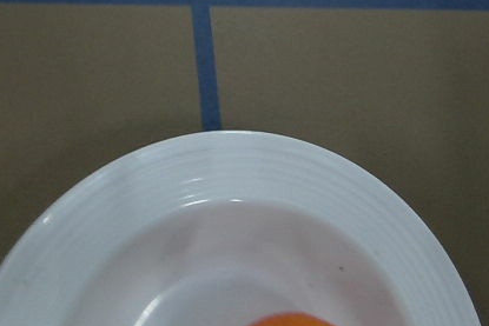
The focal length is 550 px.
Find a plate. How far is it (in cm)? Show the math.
Position in the image: (205, 233)
Edges: (13, 248), (442, 248)
Size in the image = 442 - 13 = 429 px
Actual size ≈ 18.4 cm
Depth = focal length * actual size / size in the image = 550 * 18.4 / 429 = 23.6 cm
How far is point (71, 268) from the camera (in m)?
0.211
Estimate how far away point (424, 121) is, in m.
0.310
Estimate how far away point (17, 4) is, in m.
0.274
